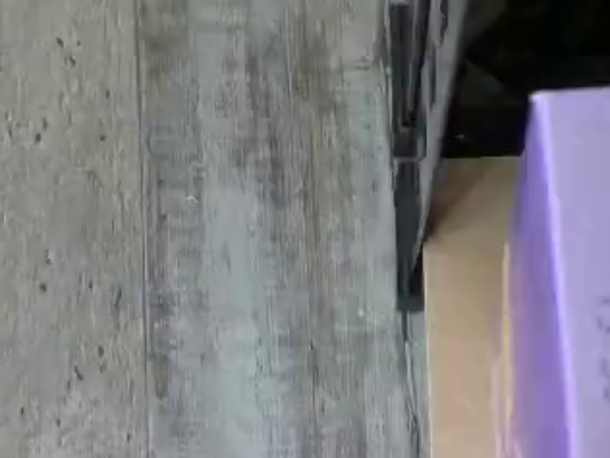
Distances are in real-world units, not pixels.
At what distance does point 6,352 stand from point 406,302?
5.21 inches

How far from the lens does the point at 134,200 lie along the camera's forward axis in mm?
406

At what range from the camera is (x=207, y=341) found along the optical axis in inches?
15.51

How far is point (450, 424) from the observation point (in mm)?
314

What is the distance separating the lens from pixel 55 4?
1.386 feet

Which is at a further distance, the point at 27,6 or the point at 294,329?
the point at 27,6

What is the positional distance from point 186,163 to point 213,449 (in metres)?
0.098

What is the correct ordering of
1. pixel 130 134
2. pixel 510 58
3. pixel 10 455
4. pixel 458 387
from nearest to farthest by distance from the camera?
1. pixel 510 58
2. pixel 458 387
3. pixel 10 455
4. pixel 130 134

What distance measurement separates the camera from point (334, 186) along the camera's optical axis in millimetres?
405

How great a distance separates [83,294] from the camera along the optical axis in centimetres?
39.9

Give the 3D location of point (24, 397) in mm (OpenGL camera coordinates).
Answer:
(-91, -55, -391)

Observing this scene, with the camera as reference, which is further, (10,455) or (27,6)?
(27,6)

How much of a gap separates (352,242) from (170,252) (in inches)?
2.41

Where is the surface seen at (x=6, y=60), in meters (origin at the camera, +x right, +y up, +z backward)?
(-0.100, 0.056, -0.418)

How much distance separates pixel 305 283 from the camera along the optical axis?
0.398 meters

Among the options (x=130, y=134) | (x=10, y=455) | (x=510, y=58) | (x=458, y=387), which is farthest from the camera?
(x=130, y=134)

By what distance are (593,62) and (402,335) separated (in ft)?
0.461

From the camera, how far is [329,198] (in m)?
0.405

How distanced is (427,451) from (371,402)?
0.082 ft

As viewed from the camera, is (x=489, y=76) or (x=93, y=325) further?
(x=93, y=325)

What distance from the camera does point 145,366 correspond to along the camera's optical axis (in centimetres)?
39.2

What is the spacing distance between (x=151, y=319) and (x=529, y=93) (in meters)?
0.167

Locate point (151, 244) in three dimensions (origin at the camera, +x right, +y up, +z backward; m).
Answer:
(-0.051, -0.006, -0.402)
